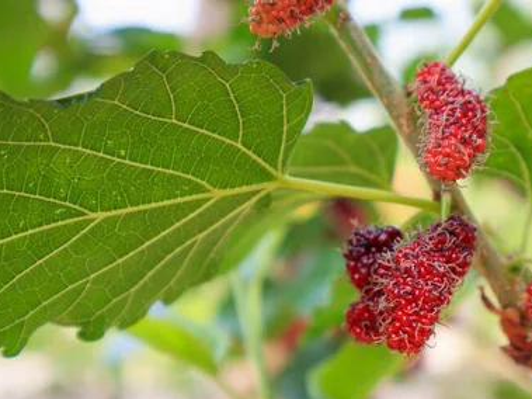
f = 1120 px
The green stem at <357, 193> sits 19 cm from the camera.
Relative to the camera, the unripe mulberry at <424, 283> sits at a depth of 17 cm.
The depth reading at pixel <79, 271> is 18 cm.
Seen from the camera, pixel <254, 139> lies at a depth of 18 cm.
